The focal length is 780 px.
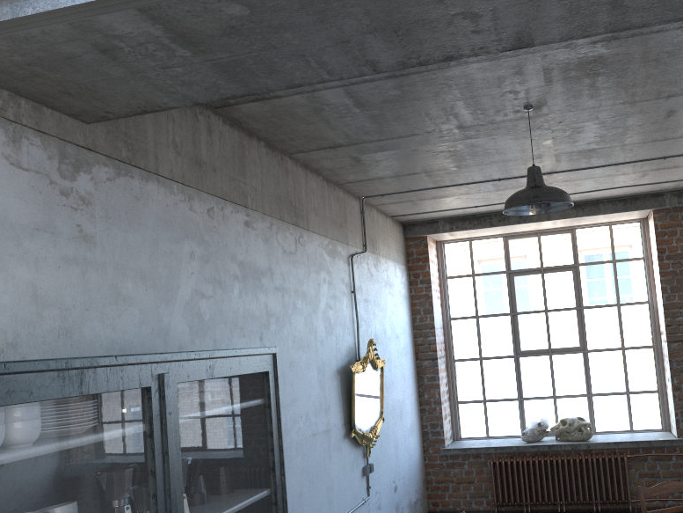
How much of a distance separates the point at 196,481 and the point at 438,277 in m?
8.17

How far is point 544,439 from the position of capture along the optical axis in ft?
34.0

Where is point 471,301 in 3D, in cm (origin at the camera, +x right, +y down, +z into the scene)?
(188, 65, 1118)

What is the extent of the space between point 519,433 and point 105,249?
8268 mm

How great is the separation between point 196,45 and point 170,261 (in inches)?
68.1

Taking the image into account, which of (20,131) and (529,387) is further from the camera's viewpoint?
(529,387)

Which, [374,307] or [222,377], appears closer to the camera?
[222,377]

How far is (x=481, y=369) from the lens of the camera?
11019mm

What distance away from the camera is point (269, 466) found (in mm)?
4018

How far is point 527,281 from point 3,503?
948 cm

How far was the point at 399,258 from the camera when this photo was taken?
403 inches

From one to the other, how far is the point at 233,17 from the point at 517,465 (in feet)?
27.8

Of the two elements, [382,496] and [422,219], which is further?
[422,219]

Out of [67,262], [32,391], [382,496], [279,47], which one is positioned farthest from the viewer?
[382,496]

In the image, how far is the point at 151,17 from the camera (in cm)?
269

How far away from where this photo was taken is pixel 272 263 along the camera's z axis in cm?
590

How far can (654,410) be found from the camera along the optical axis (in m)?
10.3

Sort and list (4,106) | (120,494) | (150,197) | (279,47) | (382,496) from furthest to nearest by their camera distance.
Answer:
(382,496) → (150,197) → (4,106) → (279,47) → (120,494)

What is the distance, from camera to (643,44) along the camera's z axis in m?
4.59

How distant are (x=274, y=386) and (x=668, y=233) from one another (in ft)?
23.8

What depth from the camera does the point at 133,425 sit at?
2.87 metres

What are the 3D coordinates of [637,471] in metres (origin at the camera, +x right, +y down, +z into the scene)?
(3.71, 2.69, 9.60)

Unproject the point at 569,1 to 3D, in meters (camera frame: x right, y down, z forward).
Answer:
(0.81, -0.91, 2.79)
